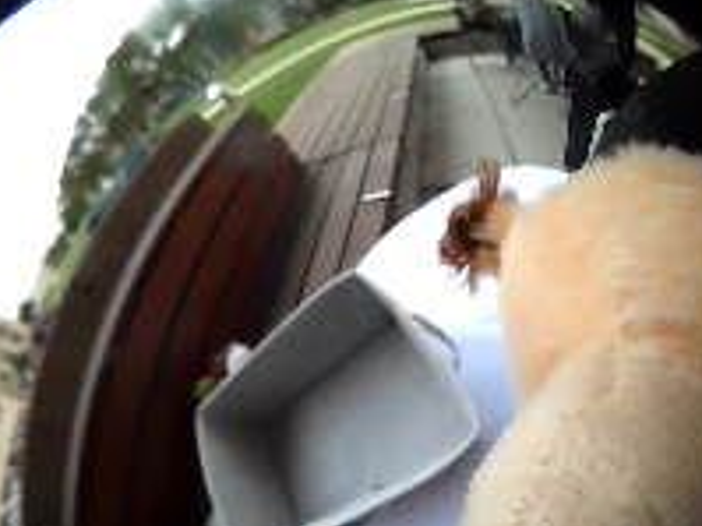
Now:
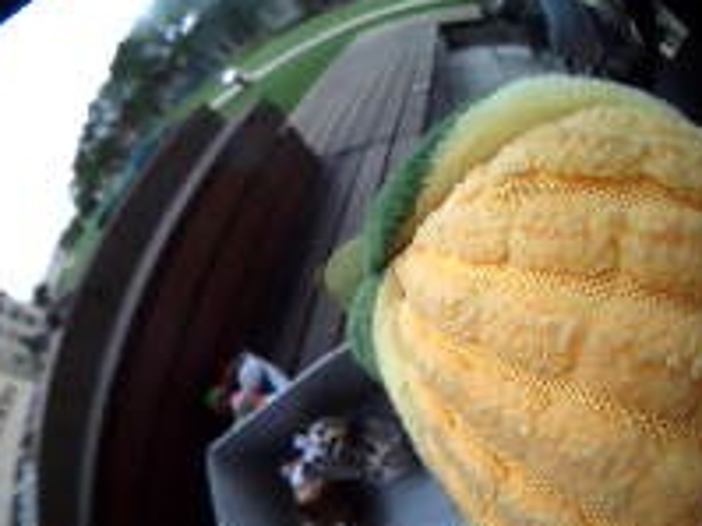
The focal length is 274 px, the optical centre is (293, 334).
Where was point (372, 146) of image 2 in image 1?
[353, 152]
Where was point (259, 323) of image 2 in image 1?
[243, 323]
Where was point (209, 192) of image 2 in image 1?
[197, 195]
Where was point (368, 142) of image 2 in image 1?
[349, 149]
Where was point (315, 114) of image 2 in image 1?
[300, 122]
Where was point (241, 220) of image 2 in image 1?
[227, 223]
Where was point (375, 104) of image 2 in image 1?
[355, 114]
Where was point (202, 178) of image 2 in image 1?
[190, 182]
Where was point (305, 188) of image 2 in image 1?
[288, 195]
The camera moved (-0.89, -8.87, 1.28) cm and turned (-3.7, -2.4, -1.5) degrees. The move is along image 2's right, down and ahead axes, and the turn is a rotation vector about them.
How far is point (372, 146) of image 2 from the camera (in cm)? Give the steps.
Match in image 1: (353, 152)
Lens distortion: too large to triangulate
Depth: about 117.6 cm
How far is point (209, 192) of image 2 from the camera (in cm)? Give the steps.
Match in image 1: (197, 195)
Lens distortion: too large to triangulate
Depth: about 100.6 cm
